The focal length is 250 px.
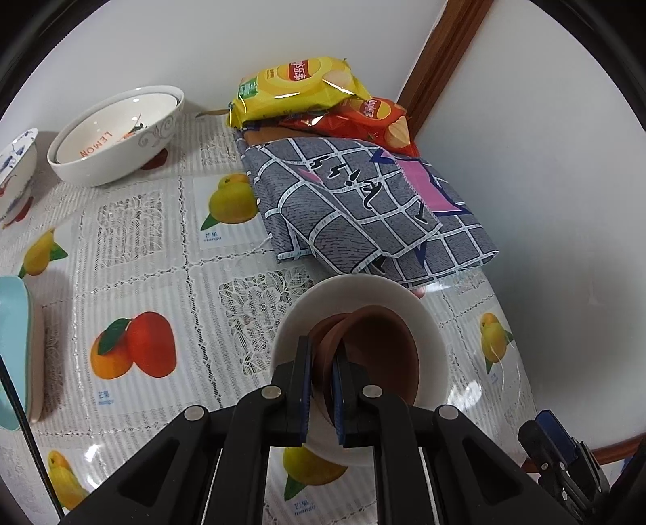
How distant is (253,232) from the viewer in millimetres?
223

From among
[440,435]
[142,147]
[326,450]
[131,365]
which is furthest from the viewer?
[142,147]

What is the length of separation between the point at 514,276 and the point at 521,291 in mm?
31

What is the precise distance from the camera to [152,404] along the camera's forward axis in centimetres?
13.4

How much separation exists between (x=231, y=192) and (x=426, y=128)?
0.452 metres

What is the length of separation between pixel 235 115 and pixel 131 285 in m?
0.242

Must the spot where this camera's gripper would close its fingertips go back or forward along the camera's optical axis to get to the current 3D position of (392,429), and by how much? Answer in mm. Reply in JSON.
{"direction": "back", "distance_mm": 71}

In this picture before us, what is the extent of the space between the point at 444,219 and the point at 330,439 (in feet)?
0.857

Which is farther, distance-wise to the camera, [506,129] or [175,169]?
[506,129]

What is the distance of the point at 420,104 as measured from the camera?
0.399m

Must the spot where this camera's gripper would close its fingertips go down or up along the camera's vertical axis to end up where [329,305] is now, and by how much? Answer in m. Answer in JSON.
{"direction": "up", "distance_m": 0.019}

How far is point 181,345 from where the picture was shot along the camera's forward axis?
0.529ft

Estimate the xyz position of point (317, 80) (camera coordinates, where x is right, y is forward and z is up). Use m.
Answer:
(-0.002, 0.236, 0.250)

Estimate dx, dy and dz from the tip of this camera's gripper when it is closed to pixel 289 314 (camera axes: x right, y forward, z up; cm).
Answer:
(-1.7, 0.8, 1.6)

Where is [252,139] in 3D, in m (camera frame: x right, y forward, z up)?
(-0.085, 0.272, 0.181)

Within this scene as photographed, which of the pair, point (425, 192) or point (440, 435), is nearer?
point (440, 435)

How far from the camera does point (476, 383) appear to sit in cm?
21.4

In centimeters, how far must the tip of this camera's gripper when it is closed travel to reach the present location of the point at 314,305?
2.8

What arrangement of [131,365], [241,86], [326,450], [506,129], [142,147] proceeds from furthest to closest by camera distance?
[506,129] → [241,86] → [142,147] → [131,365] → [326,450]

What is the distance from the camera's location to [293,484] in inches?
5.33

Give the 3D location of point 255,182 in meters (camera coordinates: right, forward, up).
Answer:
(-0.061, 0.220, 0.094)

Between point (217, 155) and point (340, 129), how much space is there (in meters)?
0.168

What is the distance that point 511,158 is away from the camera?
0.291 m

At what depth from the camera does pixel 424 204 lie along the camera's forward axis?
0.856 feet

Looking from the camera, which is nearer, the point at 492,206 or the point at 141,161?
the point at 141,161

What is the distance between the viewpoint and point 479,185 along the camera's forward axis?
37.1 centimetres

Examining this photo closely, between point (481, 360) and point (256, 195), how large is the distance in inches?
11.96
